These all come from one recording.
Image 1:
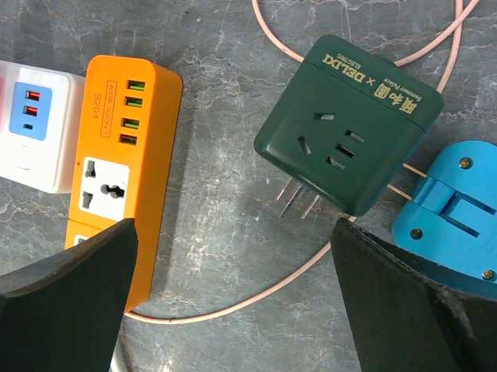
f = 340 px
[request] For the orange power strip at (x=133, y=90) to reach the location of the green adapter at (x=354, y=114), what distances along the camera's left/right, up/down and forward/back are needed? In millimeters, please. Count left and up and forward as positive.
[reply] (-105, -27, -61)
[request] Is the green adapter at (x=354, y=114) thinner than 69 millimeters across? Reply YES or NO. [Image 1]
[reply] YES
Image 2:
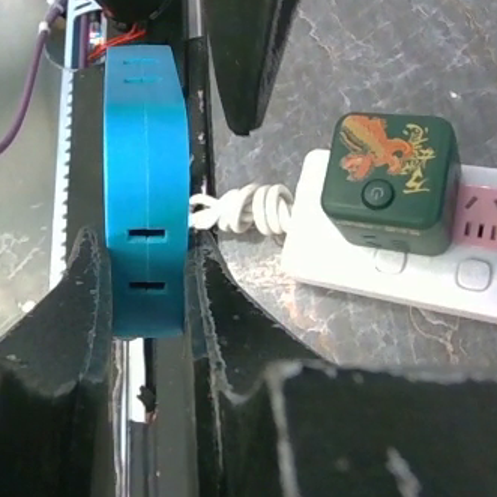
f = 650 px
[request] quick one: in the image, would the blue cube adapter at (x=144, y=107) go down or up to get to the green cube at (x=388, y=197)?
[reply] down
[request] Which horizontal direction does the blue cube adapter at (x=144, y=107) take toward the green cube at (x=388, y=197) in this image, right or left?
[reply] right
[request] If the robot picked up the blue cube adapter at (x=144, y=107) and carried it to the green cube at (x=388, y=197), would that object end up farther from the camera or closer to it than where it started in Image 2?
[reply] farther
